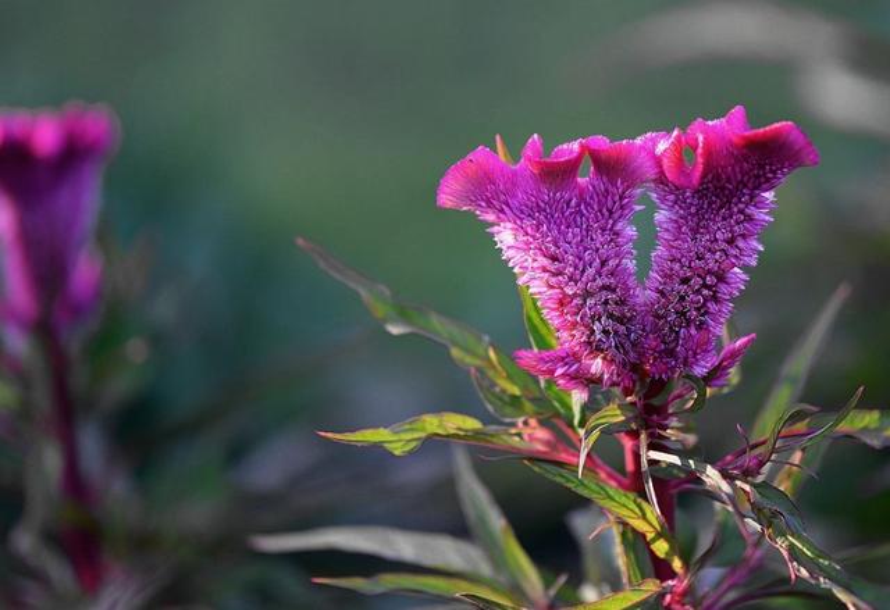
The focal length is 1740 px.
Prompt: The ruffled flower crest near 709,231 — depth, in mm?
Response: Around 385 millimetres

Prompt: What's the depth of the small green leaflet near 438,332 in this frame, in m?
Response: Around 0.440 metres

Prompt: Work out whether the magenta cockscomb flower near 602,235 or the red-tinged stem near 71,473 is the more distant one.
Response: The red-tinged stem

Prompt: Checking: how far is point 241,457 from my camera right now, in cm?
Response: Around 87.5 centimetres

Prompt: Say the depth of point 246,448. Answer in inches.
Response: Around 34.6 inches

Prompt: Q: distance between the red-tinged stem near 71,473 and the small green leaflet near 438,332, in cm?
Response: Around 29.5 centimetres

